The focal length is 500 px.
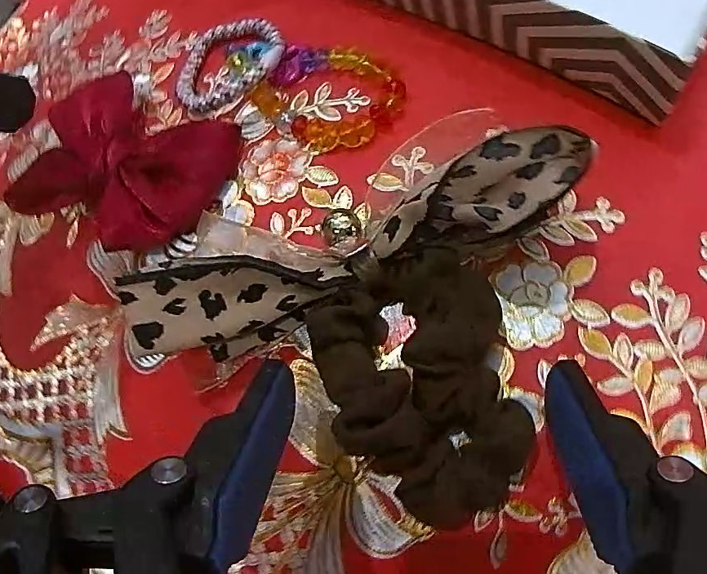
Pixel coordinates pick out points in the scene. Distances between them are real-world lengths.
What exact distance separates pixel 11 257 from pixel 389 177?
19.2 centimetres

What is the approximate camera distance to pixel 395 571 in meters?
0.133

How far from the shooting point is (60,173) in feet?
0.608

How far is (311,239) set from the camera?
173 mm

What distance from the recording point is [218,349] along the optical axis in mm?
161

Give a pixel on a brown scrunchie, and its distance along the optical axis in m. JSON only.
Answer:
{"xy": [433, 374], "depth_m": 0.131}

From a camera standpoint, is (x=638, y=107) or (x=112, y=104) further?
(x=112, y=104)

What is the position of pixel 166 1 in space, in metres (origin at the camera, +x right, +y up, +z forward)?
(-0.114, 0.162, 0.246)

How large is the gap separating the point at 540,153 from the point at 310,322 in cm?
7.8

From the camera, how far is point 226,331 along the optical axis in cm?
14.2

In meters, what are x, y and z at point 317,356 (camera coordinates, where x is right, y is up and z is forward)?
(-0.011, -0.020, 0.144)

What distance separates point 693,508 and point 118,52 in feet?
1.010

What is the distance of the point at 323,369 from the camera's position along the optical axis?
141 millimetres

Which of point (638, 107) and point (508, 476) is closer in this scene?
point (508, 476)

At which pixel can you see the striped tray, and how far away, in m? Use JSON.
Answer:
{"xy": [490, 6], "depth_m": 0.157}

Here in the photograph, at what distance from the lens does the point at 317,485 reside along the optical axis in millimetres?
147

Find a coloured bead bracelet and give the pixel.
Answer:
(343, 104)

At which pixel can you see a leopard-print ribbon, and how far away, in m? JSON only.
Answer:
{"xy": [506, 178], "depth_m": 0.121}

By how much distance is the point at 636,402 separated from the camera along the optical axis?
131mm

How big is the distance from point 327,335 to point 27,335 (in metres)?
0.151
